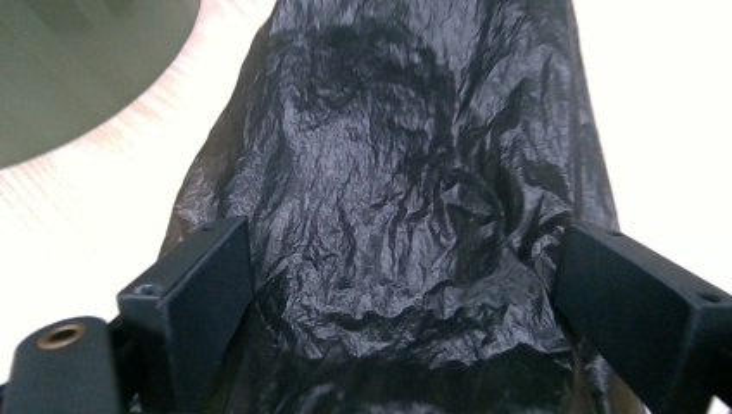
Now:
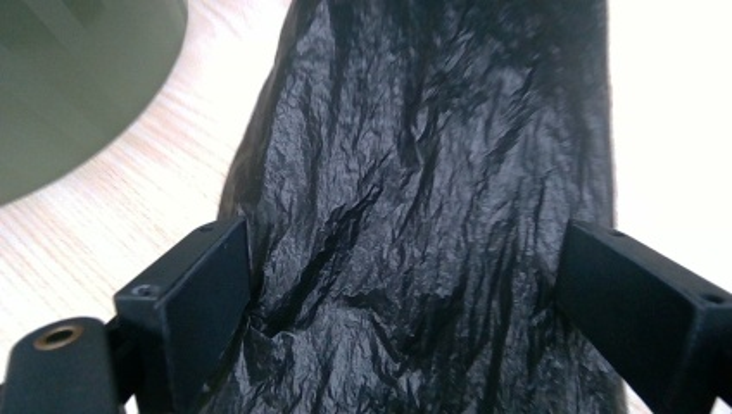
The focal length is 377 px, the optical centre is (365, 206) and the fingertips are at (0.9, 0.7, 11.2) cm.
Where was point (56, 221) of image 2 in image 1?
[65, 179]
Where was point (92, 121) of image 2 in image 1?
[108, 91]
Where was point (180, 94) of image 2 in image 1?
[187, 68]
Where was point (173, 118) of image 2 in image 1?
[179, 89]
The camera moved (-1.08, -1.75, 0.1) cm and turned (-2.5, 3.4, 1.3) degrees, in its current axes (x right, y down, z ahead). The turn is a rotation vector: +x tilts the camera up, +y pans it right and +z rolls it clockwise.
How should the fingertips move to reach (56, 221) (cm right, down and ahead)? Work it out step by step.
Same point in image 1: (65, 179)
Lens distortion: small
With the camera's turn undone = (65, 179) rotated by (2.5, -3.4, -1.3) degrees = (25, 168)
Disparity in y = 168 − 221 = -53 px
Pixels from centre = 168 − 206 = -38 px
Depth = (focal length × move down − pixels from centre × move ahead) ÷ disparity = (377 × (-1.75) − (-38) × 0.1) ÷ (-53) = (-659.75 − (-3.8)) ÷ (-53) = -655.95 ÷ (-53) = 12.4 cm
Right of the camera = (x − centre x) × depth ÷ focal length = (56 − 365) × 12.4 ÷ 377 = -10.2 cm
Down from the camera = (y − centre y) × depth ÷ focal length = (221 − 206) × 12.4 ÷ 377 = 0.5 cm
Offset = (right, down, depth) − fingertips = (-10.2, 0.5, 12.4) − (0.9, 0.7, 11.2) = (-11.1, -0.2, 1.2) cm
Would closing now pinch that exact spot? no
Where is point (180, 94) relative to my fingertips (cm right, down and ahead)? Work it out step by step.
Same point in image 1: (187, 68)
Lens distortion: small
With the camera's turn undone = (187, 68) rotated by (2.5, -3.4, -1.3) degrees = (152, 49)
Disparity in y = 49 − 94 = -45 px
Pixels from centre = 49 − 206 = -157 px
Depth = (focal length × move down − pixels from centre × move ahead) ÷ disparity = (377 × (-1.75) − (-157) × 0.1) ÷ (-45) = (-659.75 − (-15.7)) ÷ (-45) = -644.05 ÷ (-45) = 14.3 cm
Right of the camera = (x − centre x) × depth ÷ focal length = (180 − 365) × 14.3 ÷ 377 = -7.0 cm
Down from the camera = (y − centre y) × depth ÷ focal length = (94 − 206) × 14.3 ÷ 377 = -4.2 cm
Offset = (right, down, depth) − fingertips = (-7.0, -4.2, 14.3) − (0.9, 0.7, 11.2) = (-7.9, -4.9, 3.1) cm
Would closing now pinch that exact spot? no
